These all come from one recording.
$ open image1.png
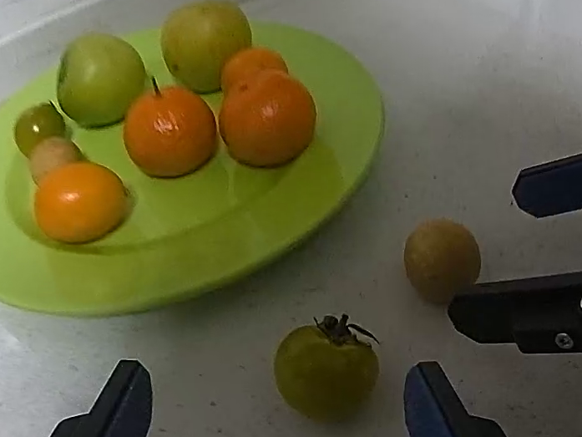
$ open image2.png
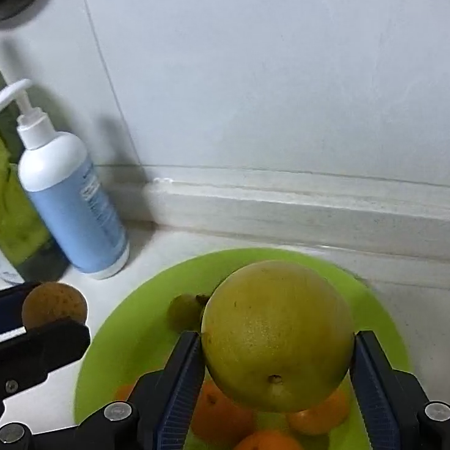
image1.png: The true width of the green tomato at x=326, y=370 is 3 cm.
